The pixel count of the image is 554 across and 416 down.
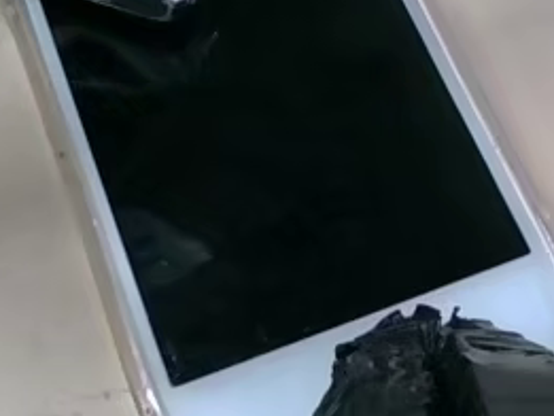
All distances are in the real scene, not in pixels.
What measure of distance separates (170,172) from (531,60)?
54 millimetres

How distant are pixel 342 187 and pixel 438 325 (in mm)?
25

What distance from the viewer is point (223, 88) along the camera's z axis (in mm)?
118

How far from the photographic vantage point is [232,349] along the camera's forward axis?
10.3 centimetres

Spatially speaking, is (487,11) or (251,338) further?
(487,11)

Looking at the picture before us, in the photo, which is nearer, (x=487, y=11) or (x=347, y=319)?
(x=347, y=319)

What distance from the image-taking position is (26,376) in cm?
10.9

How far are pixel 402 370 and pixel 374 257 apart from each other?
0.114 feet

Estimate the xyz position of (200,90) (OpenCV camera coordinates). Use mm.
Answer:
(-10, -16, 118)

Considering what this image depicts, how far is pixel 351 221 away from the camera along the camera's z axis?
110 millimetres

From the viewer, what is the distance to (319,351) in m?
0.10

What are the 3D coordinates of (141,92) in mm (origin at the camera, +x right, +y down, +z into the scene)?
(-18, -16, 118)

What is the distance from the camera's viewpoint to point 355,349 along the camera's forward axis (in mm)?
94

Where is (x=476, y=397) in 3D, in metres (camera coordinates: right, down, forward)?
(0.016, 0.015, 0.065)

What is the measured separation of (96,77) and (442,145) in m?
0.05

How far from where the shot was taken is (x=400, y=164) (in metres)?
0.11

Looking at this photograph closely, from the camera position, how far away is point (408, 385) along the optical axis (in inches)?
2.78

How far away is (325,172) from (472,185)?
0.065 ft

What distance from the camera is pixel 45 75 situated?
0.12 metres
